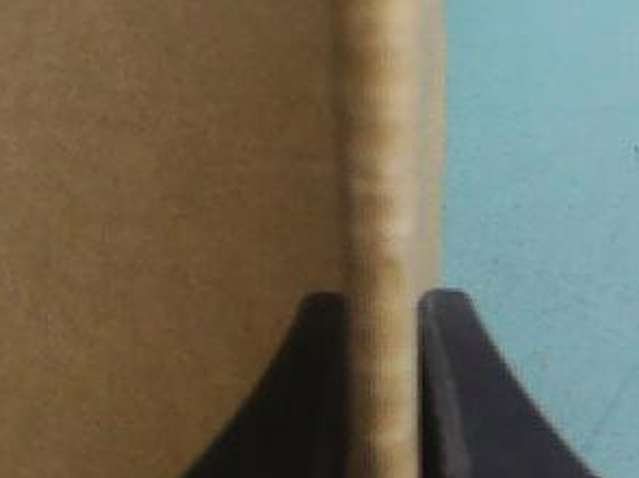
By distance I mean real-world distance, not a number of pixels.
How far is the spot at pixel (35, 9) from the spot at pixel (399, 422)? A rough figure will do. roughly 4 in
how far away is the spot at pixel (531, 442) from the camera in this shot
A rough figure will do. Around 4 in.
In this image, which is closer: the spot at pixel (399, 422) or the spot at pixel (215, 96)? The spot at pixel (399, 422), it seems.
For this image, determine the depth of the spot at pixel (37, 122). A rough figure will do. Depth: 7 in.
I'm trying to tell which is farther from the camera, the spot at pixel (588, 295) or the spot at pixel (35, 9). My answer is the spot at pixel (588, 295).
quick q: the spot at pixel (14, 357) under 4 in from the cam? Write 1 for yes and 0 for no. 0
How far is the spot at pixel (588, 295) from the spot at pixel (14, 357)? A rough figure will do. It's about 13 in.
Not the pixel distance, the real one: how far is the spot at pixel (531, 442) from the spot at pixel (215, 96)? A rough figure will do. About 4 in apart.
